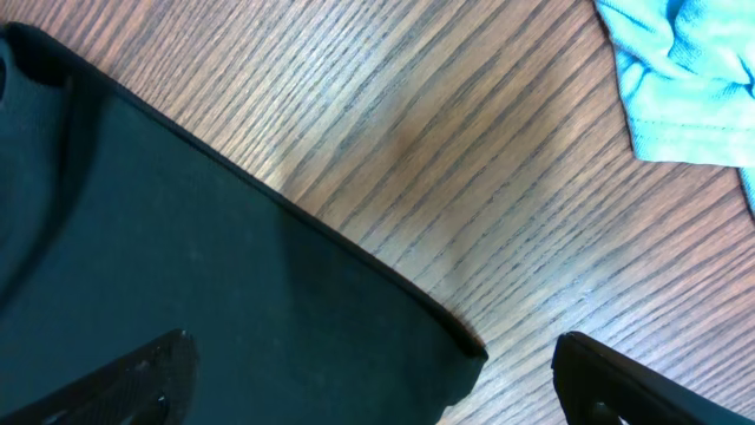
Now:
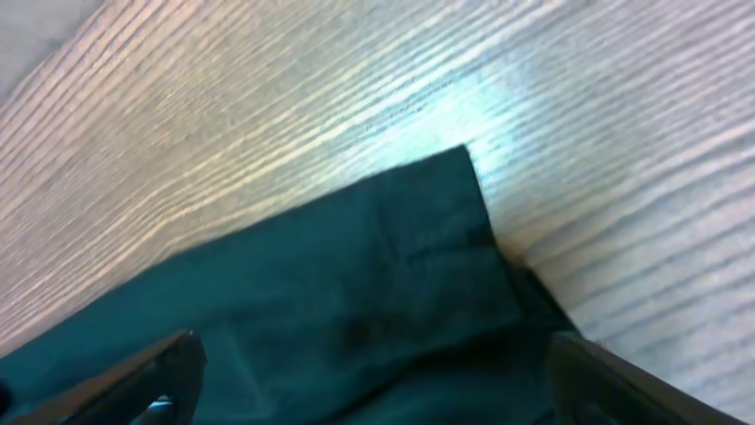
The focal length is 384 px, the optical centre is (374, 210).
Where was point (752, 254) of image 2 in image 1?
[453, 140]
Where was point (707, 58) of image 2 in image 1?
out of view
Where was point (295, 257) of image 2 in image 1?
[75, 287]
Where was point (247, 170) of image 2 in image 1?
out of view
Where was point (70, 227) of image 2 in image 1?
out of view
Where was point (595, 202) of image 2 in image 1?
[313, 136]
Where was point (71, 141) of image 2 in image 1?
out of view
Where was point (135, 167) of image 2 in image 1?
out of view
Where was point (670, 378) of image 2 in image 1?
[431, 271]
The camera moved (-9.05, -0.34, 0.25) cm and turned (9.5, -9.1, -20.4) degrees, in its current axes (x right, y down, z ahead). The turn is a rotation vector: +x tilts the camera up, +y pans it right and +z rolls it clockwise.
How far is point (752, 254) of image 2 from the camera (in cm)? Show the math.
Same point in image 1: (453, 140)
Lens distortion: small
Corrected for the turn = (453, 140) rotated by (-9.5, 9.1, 20.4) degrees = (526, 245)
Disparity in x = 526 - 752 = -226 px
Pixels from centre = 526 - 374 = 152 px
Depth = (focal length · move right - pixels from centre · move ahead) / disparity = (384 · (-9.05) - 152 · 0.25) / (-226) = (-3475.2 - 38) / (-226) = -3513.2 / (-226) = 15.5 cm
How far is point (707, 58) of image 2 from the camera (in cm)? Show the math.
Same point in image 1: out of view, so can't triangulate
Depth ≈ 15.6 cm
